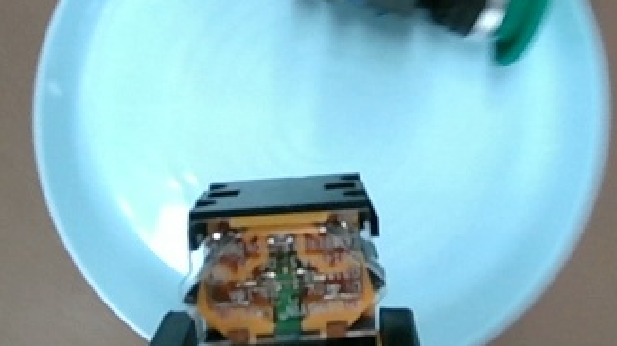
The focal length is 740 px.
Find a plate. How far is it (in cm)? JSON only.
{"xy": [192, 70], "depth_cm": 24.6}
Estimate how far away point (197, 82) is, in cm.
24.6
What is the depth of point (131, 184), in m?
0.250
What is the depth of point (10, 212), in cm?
25.0
